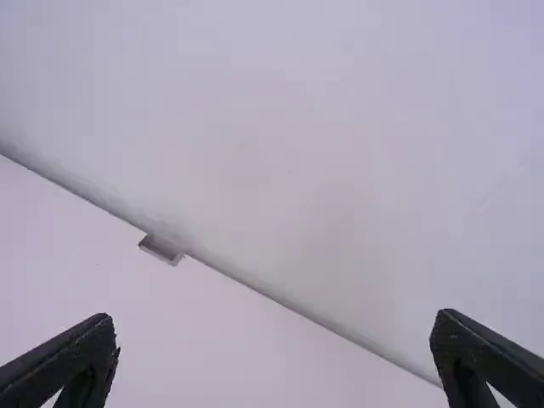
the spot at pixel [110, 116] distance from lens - 45cm
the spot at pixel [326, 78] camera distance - 34cm
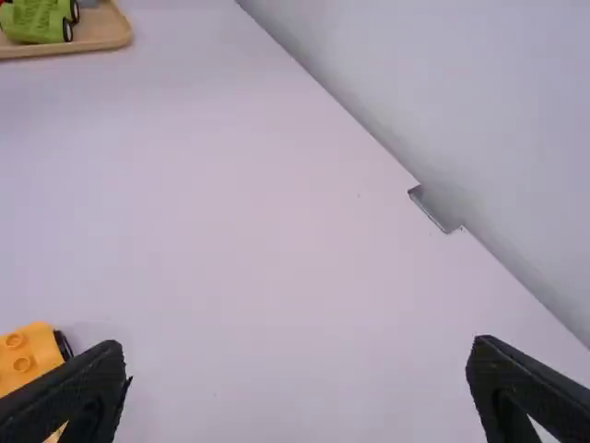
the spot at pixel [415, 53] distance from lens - 40cm
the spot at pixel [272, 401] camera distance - 25cm
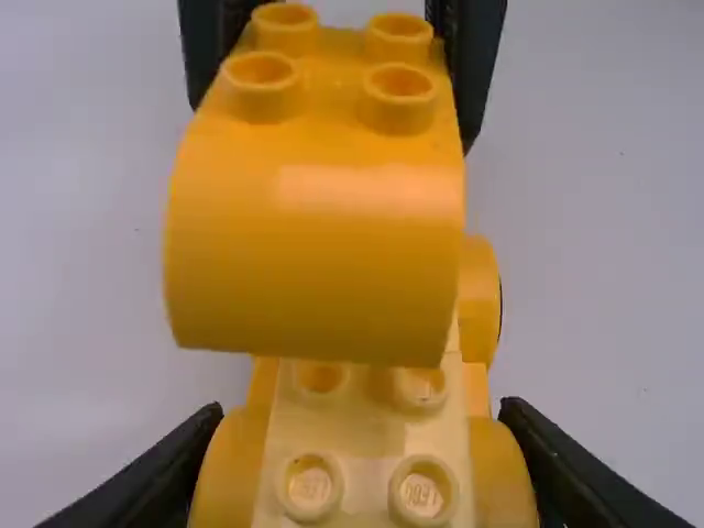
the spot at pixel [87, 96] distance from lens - 19cm
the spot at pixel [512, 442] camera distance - 7cm
